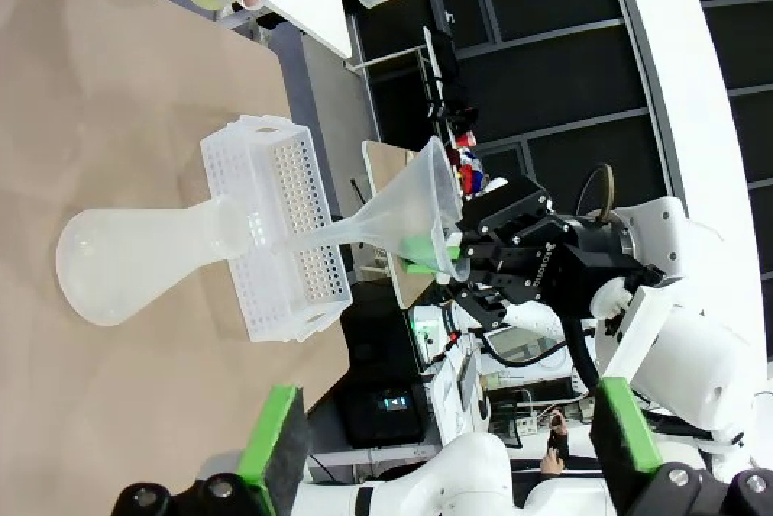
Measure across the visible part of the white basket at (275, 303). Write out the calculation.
True span ≈ 29.1 cm
Edge pixels: (248, 116), (305, 338)
Apparent span = √((305 - 248)² + (338 - 116)²) = 229 px
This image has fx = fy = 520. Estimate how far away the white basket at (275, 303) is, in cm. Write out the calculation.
Distance from the camera = focal length × true span / apparent span = 520 × 29.1 / 229 = 66.1 cm
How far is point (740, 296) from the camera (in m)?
4.095
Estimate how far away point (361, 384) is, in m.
2.677
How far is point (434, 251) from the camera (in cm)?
35.1
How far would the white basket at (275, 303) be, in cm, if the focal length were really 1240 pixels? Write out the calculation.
Distance from the camera = focal length × true span / apparent span = 1240 × 29.1 / 229 = 157.6 cm
